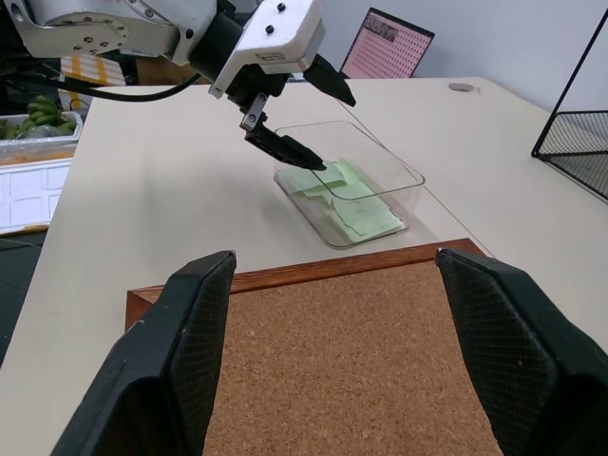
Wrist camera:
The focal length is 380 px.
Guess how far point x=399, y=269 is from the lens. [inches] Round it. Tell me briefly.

The z-distance from the camera to point x=399, y=269 is 12 in.

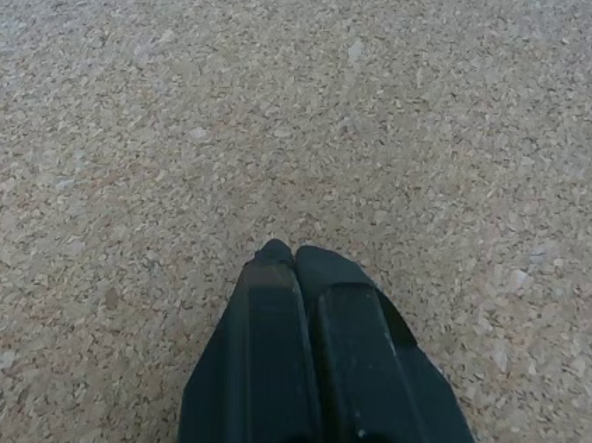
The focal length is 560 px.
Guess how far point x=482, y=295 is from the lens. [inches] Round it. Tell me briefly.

The z-distance from the camera to point x=482, y=295 is 4 in.

